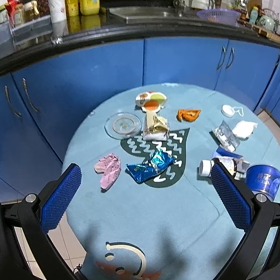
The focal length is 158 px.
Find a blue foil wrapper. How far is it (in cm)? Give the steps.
Pixel: (150, 165)
Edges: (131, 176), (170, 155)
Apparent span = sqrt((170 - 131)**2 + (176 - 155)**2) = 44 px
Real span ~ 8.2 cm
Distance from the camera = focal length * real span / apparent span = 158 * 8.2 / 44 = 29.4 cm
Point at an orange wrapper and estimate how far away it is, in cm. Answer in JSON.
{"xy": [188, 114], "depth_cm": 38.9}
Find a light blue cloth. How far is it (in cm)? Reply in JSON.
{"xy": [146, 214], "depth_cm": 23.1}
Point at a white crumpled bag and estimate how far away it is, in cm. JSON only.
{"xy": [244, 129], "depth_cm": 34.0}
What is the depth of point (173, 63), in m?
0.487
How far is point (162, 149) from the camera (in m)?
0.325
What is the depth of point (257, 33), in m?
0.624
